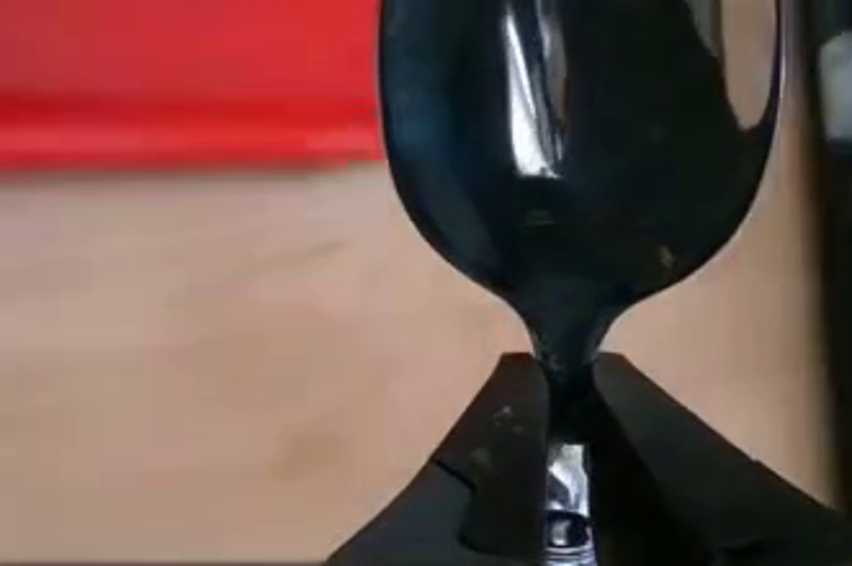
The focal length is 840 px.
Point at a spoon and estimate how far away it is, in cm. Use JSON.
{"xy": [577, 101], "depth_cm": 9.7}
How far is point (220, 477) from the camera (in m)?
0.24
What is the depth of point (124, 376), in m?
0.23
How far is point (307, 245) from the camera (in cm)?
26.3
